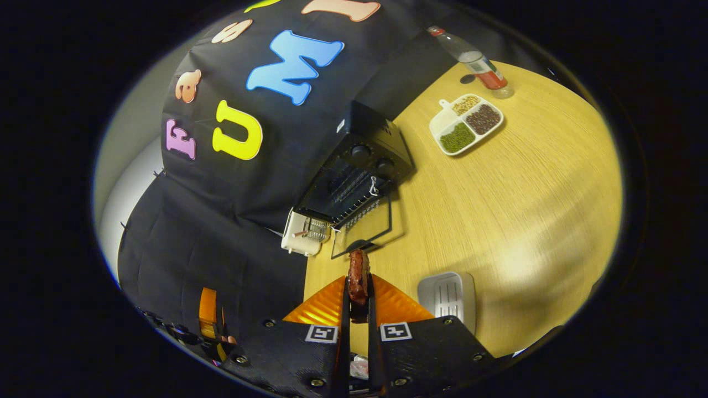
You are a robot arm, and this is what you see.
Estimate the camera's range to the point at (263, 232).
Roughly 108.3 centimetres
What distance is the point at (433, 327) from the camera at?
Roughly 5.6 centimetres
What's the camera depth reading for the point at (343, 74)?
Roughly 45.4 centimetres
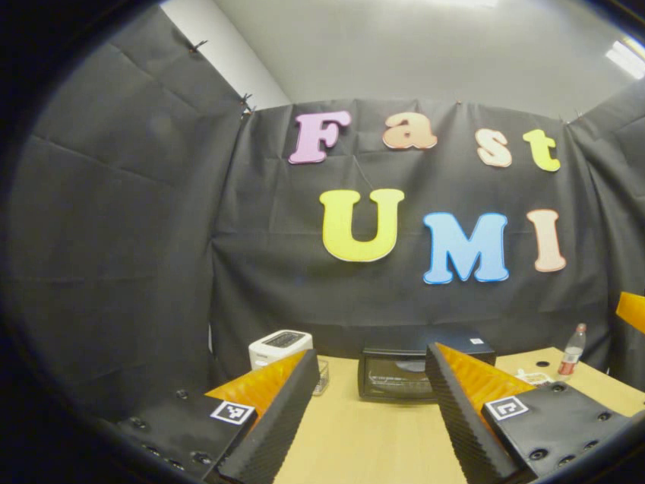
Estimate the camera's range to the point at (472, 139).
Roughly 90.0 centimetres
What distance is the point at (378, 125) from the camera at?
Roughly 105.6 centimetres
What's the camera depth reading for the point at (324, 253)?
Roughly 98.4 centimetres
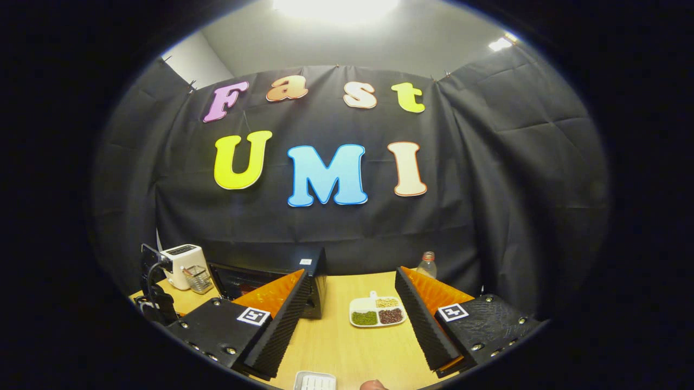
Estimate the camera's range to the point at (319, 244).
Roughly 70.6 centimetres
What distance is the point at (344, 206) from the camera at?
Roughly 72.6 centimetres
What's the camera depth reading for the point at (413, 92)?
Roughly 81.7 centimetres
